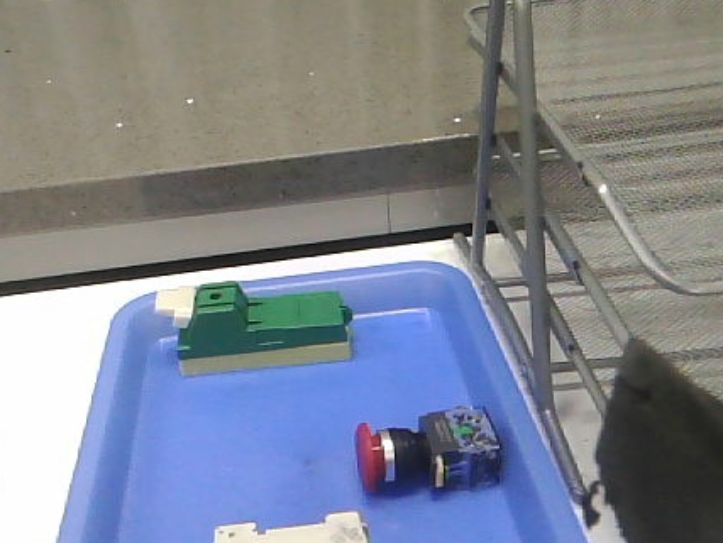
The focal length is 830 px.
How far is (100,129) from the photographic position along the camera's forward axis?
2.358 feet

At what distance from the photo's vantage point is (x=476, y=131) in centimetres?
66.6

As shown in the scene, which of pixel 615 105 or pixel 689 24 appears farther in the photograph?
pixel 689 24

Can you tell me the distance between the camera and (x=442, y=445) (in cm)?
46.4

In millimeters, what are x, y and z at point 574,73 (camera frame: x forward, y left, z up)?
(586, -148, 138)

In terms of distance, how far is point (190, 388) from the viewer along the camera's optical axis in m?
0.561

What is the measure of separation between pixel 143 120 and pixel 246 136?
0.112 m

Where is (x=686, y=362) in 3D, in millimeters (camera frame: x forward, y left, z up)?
(542, -202, -56)

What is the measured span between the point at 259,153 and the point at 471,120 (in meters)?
0.175

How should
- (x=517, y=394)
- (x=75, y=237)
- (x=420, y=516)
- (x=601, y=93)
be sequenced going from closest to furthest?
(x=420, y=516), (x=517, y=394), (x=601, y=93), (x=75, y=237)

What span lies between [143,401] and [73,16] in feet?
2.290

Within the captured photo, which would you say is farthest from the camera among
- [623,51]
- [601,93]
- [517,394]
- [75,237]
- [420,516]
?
[75,237]

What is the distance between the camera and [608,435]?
101 mm

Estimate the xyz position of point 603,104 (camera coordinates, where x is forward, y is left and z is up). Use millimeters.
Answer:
(538, -154, 107)

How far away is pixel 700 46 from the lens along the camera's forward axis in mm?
613

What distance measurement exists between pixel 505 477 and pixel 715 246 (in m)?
0.170

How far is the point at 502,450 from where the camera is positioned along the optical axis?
47.7 centimetres

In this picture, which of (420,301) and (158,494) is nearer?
(158,494)

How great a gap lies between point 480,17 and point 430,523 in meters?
0.359

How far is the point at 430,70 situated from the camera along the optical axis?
2.597 ft

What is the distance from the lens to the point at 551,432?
492 millimetres

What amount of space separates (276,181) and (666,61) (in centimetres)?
29.7

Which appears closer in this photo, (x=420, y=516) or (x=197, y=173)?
(x=420, y=516)
